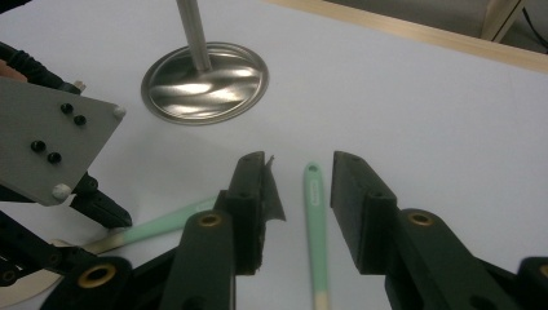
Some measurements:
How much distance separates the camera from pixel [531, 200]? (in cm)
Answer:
Pixel [531, 200] sits about 24.2 cm away.
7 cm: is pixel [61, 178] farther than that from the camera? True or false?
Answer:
true
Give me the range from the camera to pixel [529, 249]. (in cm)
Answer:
Maybe 21.7 cm.
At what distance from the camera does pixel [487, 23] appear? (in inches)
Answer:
I'd estimate 60.5 in.
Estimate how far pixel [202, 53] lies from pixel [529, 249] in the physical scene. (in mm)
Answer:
That's roughly 344 mm.
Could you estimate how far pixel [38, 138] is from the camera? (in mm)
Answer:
125 mm.
